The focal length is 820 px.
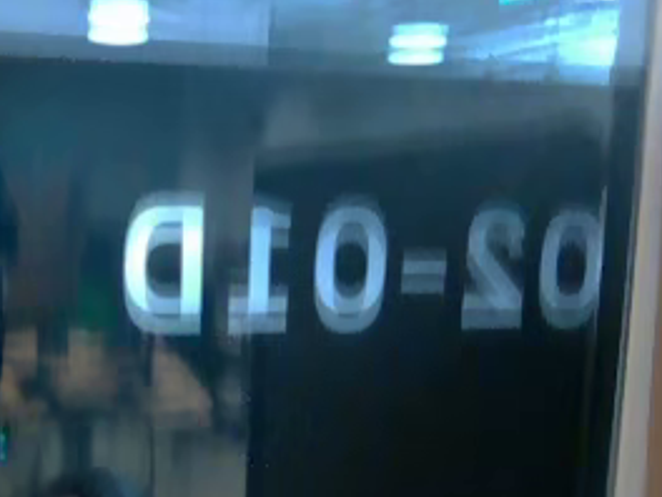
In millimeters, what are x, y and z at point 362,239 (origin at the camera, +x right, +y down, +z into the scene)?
(22, -7, 694)

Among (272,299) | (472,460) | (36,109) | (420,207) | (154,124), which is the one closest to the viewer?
(36,109)

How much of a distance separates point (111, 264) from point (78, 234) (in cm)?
3.4

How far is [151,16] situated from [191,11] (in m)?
0.03

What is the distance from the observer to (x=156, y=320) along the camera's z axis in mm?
629

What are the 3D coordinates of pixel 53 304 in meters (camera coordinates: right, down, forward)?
(-0.211, 0.043, 0.595)

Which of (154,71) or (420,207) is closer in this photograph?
(154,71)

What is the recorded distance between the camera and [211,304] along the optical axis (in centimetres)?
64.6

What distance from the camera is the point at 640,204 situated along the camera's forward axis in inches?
31.25

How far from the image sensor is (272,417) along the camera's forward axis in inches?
26.63

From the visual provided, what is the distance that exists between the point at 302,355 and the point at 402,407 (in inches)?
4.16

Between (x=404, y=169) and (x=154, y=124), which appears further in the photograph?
(x=404, y=169)

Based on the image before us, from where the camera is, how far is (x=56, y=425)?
60.4 cm

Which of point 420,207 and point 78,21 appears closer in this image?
point 78,21

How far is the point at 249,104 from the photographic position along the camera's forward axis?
643mm

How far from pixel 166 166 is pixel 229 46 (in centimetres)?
10.5

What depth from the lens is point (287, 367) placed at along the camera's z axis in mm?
678

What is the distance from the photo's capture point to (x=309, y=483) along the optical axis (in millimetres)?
696

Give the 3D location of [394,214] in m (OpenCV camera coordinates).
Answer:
(0.049, -0.028, 0.704)

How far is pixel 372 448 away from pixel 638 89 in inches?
15.33

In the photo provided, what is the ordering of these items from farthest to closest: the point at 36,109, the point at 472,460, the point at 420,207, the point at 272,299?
the point at 472,460, the point at 420,207, the point at 272,299, the point at 36,109

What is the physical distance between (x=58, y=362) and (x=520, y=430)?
1.371 feet

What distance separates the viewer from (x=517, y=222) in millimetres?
752
